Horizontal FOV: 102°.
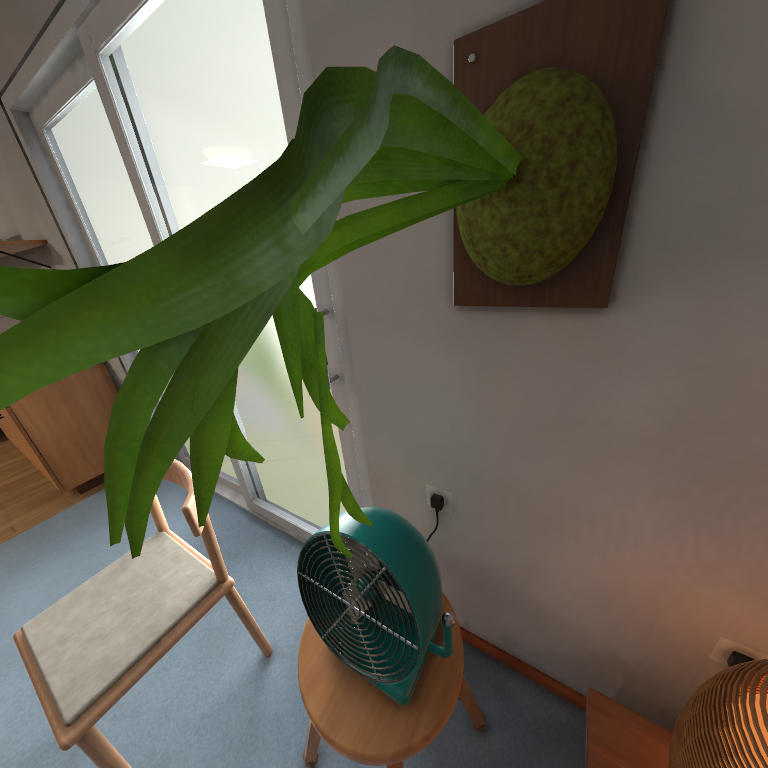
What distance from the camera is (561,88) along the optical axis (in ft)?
1.236

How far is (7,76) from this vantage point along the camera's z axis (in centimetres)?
125.1

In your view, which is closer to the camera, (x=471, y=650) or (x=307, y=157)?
(x=307, y=157)

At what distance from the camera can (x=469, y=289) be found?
1.985 feet

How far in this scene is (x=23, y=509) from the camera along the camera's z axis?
1.949 meters

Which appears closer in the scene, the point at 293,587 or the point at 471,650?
the point at 471,650

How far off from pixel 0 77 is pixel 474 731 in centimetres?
295.4

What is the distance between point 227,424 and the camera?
0.786 ft

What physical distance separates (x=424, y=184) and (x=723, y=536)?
0.785 m

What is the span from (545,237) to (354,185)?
272mm

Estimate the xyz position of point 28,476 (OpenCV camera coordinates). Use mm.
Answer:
(-2598, 676, 2271)

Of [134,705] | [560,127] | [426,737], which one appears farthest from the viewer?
[134,705]

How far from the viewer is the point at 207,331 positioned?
20.9cm

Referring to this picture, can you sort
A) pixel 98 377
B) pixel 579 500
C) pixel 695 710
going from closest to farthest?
1. pixel 695 710
2. pixel 579 500
3. pixel 98 377

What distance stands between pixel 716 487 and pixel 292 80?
114.3 cm

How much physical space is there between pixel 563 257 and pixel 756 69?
262 mm

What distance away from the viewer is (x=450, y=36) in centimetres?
48.8

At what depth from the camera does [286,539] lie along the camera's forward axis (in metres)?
1.567

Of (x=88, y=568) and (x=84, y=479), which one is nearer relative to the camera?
(x=88, y=568)

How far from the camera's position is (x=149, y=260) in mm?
140

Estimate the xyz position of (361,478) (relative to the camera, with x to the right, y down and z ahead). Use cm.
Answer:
(-7.8, 32.8, 107.8)

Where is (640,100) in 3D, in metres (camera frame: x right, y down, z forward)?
(0.329, -0.364, 0.399)

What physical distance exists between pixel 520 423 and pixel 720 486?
0.327 metres
